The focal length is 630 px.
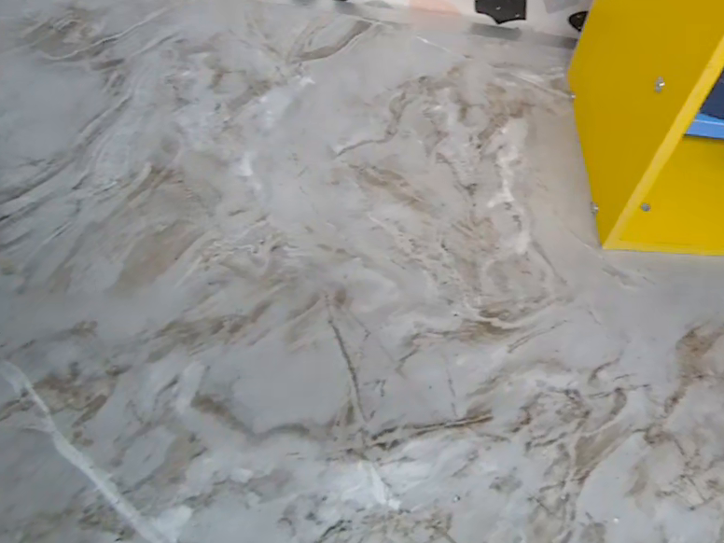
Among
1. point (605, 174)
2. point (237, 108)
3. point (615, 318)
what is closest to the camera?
point (615, 318)

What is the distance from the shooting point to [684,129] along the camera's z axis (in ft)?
1.22

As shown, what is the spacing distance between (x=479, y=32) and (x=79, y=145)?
0.36m

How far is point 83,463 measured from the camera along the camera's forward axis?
40.3 centimetres

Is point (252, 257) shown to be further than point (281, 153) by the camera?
No

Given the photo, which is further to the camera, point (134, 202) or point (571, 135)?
point (571, 135)

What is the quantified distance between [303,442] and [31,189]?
25.0 centimetres

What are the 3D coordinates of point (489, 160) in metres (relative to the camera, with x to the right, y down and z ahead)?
(0.111, -0.088, 0.527)

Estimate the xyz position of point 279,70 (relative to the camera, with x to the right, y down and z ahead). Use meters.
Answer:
(-0.063, -0.161, 0.566)

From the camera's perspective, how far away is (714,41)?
0.32 metres

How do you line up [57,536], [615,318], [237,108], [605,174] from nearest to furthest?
[57,536] < [615,318] < [605,174] < [237,108]

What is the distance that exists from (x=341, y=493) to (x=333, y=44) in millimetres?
370

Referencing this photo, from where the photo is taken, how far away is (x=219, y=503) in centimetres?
39.0

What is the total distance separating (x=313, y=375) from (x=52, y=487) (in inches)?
5.49

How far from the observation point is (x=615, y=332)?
1.465 feet

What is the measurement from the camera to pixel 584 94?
54.1cm

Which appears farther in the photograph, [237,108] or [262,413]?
[237,108]

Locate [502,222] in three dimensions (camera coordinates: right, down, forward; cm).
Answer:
(11.5, -3.6, 49.5)

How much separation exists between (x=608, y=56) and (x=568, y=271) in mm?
175

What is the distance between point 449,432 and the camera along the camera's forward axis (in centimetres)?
40.8

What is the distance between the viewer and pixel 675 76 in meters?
0.37

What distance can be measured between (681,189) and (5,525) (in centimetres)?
50.4

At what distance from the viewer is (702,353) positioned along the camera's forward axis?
1.440 feet
